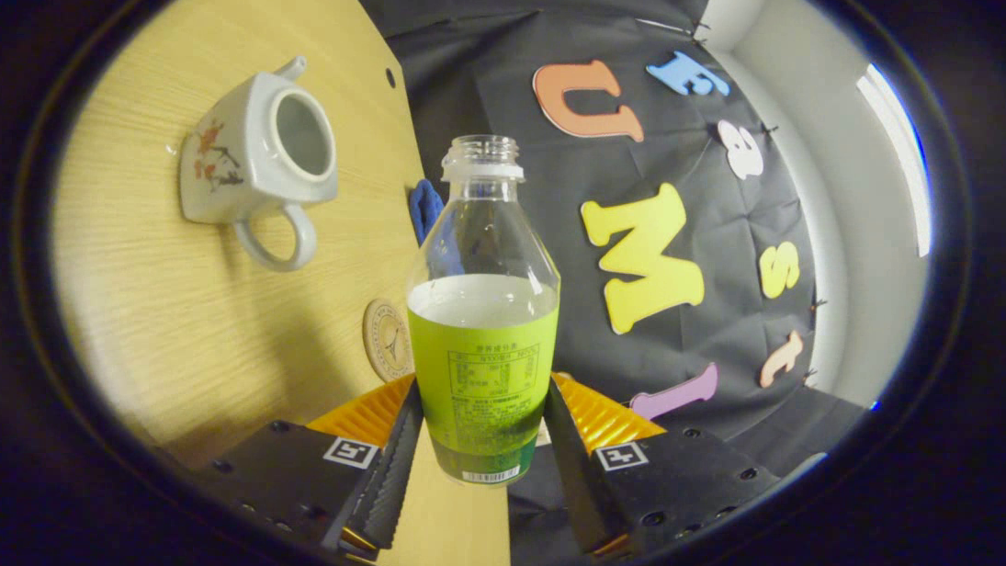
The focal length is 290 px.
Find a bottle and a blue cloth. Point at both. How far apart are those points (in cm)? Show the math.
Bottle: at (484, 277), depth ≈ 9.7 cm
Blue cloth: at (419, 213), depth ≈ 48.2 cm
Difference in the image plane ≈ 13.8 cm
Depth difference = 48.2 − 9.7 = 38.5 cm
Distance = √(difference in the image plane² + depth difference²) = √(13.8² + 38.5²) = 40.9 cm
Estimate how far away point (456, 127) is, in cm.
70.1
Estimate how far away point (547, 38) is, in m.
0.750
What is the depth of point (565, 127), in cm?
71.2
